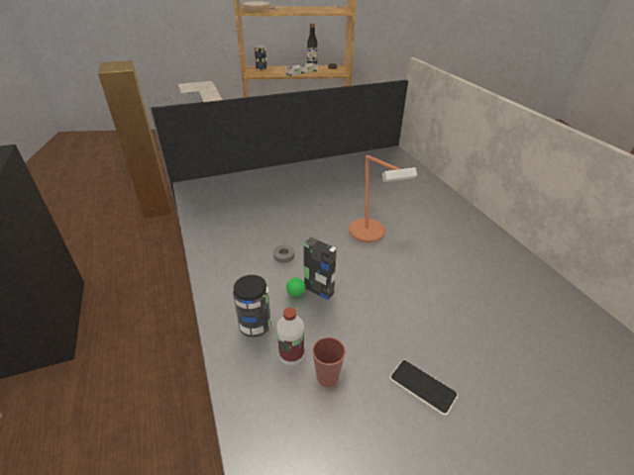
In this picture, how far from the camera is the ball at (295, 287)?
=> 1.112 meters
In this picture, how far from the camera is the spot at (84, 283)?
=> 2.189 meters
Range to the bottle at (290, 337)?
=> 0.900 meters
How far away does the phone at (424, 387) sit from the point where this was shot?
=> 0.915 meters
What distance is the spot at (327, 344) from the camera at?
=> 0.917 meters
